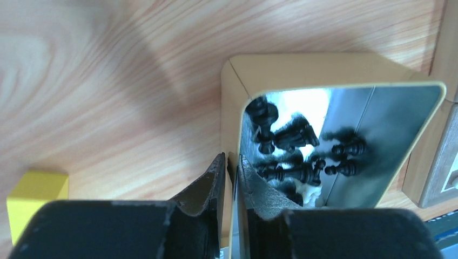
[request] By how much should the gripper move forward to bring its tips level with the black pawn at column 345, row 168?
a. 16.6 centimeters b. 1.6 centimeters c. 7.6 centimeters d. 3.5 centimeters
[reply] b
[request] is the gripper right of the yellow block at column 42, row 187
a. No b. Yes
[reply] b
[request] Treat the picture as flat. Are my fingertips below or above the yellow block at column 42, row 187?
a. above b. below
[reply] a
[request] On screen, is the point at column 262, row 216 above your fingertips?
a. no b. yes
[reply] a
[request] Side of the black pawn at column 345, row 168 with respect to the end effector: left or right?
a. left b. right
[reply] b
